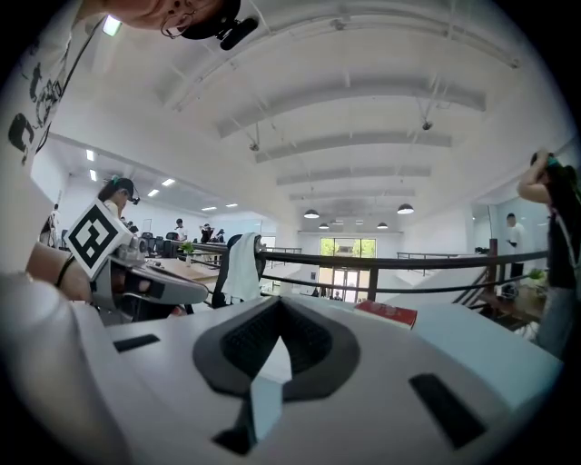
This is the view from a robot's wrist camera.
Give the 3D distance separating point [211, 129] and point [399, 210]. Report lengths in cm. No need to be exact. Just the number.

546

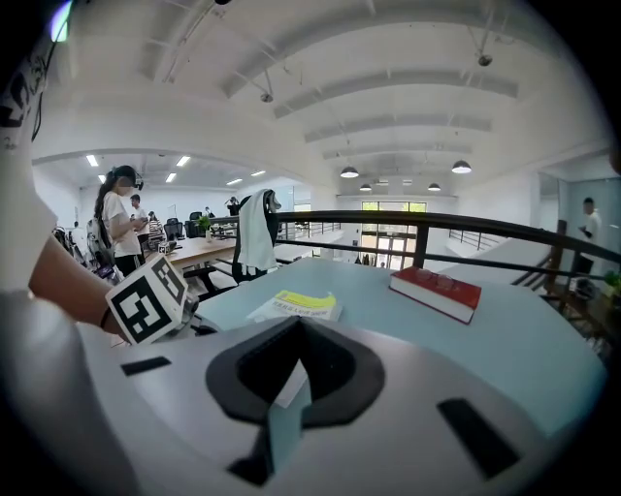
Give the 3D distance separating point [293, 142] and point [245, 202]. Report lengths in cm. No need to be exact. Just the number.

413

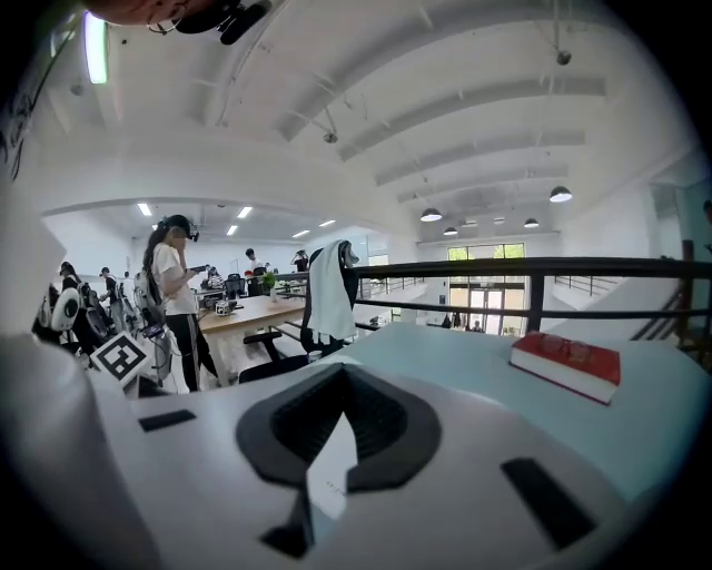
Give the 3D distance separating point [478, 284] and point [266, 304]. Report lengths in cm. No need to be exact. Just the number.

668

